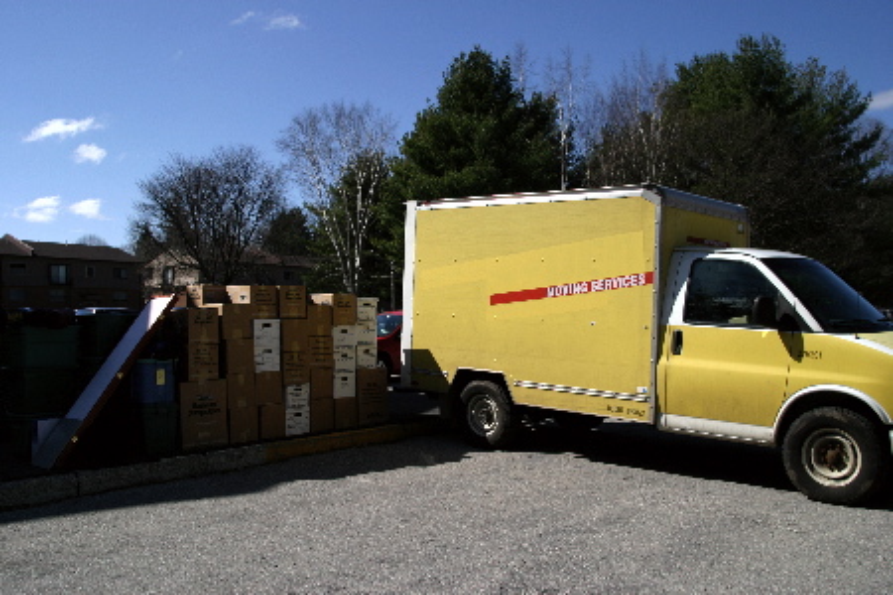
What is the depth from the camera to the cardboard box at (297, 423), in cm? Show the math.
Edges: (296, 407), (296, 436)
Physical size parallel to the image plane ≈ 32.8 cm
Apparent size = 436 − 407 = 29 px
Focal length ≈ 730 px
Distance from the camera = focal length × physical size / apparent size = 730 × 32.8 / 29 = 825.7 cm
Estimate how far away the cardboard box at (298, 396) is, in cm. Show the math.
Edges: (297, 384), (297, 409)
Physical size parallel to the image plane ≈ 28.4 cm
Apparent size = 409 − 384 = 25 px
Distance from the camera = focal length × physical size / apparent size = 730 × 28.4 / 25 = 829.3 cm
